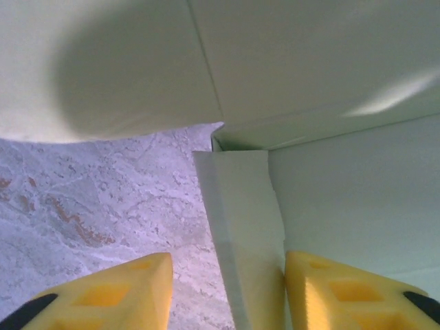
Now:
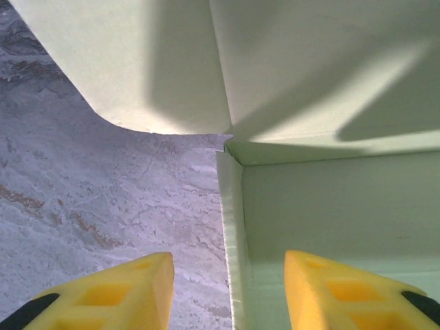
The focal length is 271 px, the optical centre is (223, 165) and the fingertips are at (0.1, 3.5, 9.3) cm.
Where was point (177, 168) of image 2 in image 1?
[190, 148]
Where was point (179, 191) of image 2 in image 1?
[192, 179]
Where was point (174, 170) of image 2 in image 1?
[187, 150]
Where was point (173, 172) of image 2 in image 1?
[185, 153]
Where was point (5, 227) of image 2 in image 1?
out of view
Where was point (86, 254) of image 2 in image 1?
[66, 250]
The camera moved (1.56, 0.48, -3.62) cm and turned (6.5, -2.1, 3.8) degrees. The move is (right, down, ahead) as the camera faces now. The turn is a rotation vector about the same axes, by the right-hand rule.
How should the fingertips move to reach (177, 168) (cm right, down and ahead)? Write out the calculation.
In image 1: (190, 148)
Lens distortion: small
Corrected for the turn = (190, 148) rotated by (-6.5, 2.1, -3.8) degrees = (200, 181)
Parallax in x = 200 - 177 = 23 px
Pixels from centre = 200 - 223 = -23 px
Depth = (focal length * move right - pixels from centre * move ahead) / parallax = (271 * 1.56 - (-23) * (-3.62)) / 23 = (422.76 - 83.26) / 23 = 339.5 / 23 = 14.8 cm
Right of the camera = (x - centre x) * depth / focal length = (177 - 223) * 14.8 / 271 = -2.5 cm
Down from the camera = (y - centre y) * depth / focal length = (168 - 165) * 14.8 / 271 = 0.2 cm
Offset = (right, down, depth) - fingertips = (-2.5, 0.2, 14.8) - (0.1, 3.5, 9.3) = (-2.6, -3.3, 5.5) cm
Would closing now pinch that exact spot? no
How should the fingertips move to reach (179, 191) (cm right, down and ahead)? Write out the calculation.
In image 1: (192, 179)
Lens distortion: small
Corrected for the turn = (192, 179) rotated by (-6.5, 2.1, -3.8) degrees = (204, 212)
Parallax in x = 204 - 179 = 25 px
Pixels from centre = 204 - 223 = -19 px
Depth = (focal length * move right - pixels from centre * move ahead) / parallax = (271 * 1.56 - (-19) * (-3.62)) / 25 = (422.76 - 68.78) / 25 = 353.98 / 25 = 14.2 cm
Right of the camera = (x - centre x) * depth / focal length = (179 - 223) * 14.2 / 271 = -2.3 cm
Down from the camera = (y - centre y) * depth / focal length = (191 - 165) * 14.2 / 271 = 1.4 cm
Offset = (right, down, depth) - fingertips = (-2.3, 1.4, 14.2) - (0.1, 3.5, 9.3) = (-2.4, -2.1, 4.9) cm
Would closing now pinch that exact spot? no
